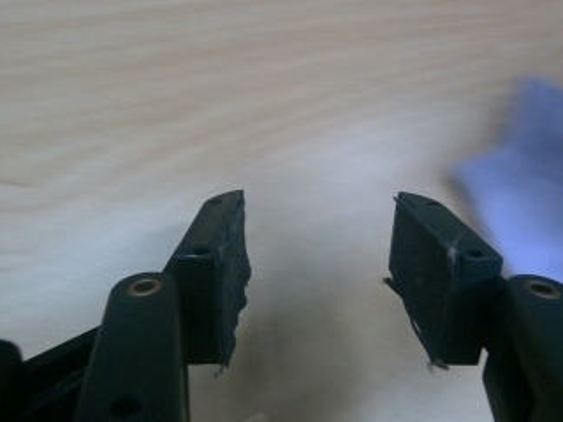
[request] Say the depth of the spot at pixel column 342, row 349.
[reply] 12.1 cm
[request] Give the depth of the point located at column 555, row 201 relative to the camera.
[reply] 15.1 cm
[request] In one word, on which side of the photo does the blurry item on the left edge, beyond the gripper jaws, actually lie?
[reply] Right
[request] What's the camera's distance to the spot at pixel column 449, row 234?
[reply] 8.0 cm
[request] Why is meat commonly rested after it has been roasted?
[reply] Resting allows the juices to redistribute, so that the meat remains moist when it is carved.
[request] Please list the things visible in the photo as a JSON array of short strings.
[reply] ["robot gripper with two jaws", "light wooden surface", "blurry fabric-like item"]
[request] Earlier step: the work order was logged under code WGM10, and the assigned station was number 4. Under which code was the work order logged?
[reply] Code WGM10.
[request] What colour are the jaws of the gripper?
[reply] The jaws of the gripper are black.
